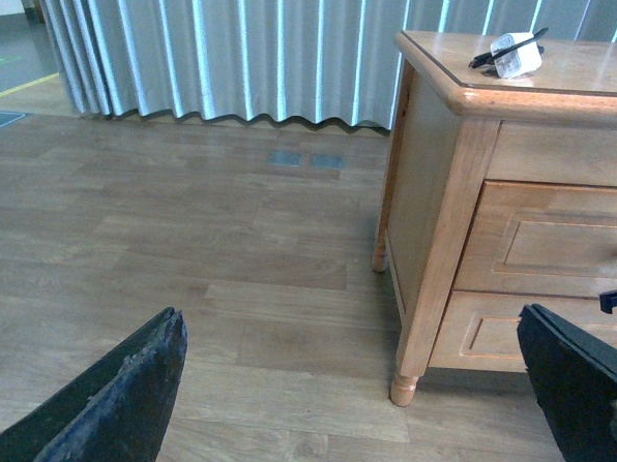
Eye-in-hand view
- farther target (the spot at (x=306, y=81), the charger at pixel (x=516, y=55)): the spot at (x=306, y=81)
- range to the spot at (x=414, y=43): 593 mm
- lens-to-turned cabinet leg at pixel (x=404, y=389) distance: 646 mm
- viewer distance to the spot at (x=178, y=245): 1067 mm
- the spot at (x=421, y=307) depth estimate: 535 mm
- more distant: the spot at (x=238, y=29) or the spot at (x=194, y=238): the spot at (x=238, y=29)
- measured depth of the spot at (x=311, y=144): 1745 mm
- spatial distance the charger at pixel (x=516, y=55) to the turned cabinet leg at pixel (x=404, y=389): 491 mm
